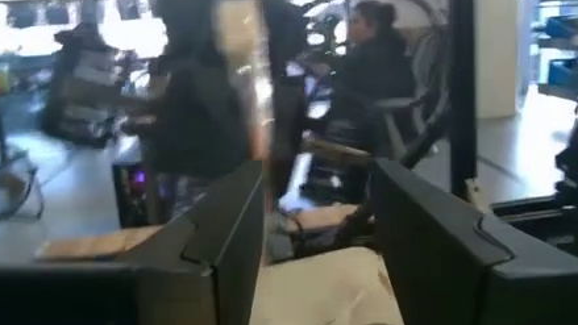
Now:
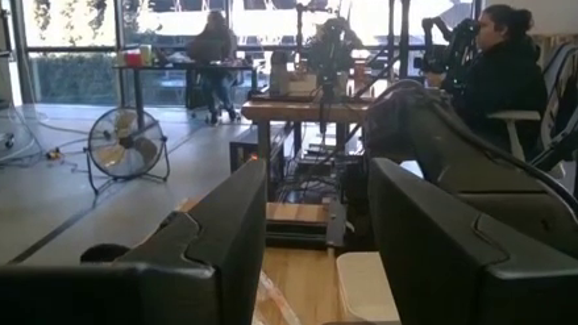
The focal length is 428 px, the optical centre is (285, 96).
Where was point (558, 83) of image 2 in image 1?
[423, 70]
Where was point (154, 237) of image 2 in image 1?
on the gripper
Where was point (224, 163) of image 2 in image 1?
[107, 189]
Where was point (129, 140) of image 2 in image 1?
out of view
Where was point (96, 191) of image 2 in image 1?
out of view
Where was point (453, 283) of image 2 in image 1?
on the gripper
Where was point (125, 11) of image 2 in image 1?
out of view
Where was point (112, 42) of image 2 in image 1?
out of view
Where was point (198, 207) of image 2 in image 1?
on the gripper
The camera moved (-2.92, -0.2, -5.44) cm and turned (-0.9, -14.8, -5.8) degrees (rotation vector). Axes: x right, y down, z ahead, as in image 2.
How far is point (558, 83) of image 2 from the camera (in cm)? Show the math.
Match in image 1: (423, 70)
Lens distortion: small
Without the rotation = (423, 70) rotated by (0.9, 14.8, 5.8) degrees = (562, 81)
Disparity in x = 562 − 558 = 4 px, too small to triangulate
Depth ≈ 224.4 cm
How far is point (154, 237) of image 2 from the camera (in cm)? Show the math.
Match in image 1: it moves with the camera, so can't triangulate
Depth ≈ 6.4 cm
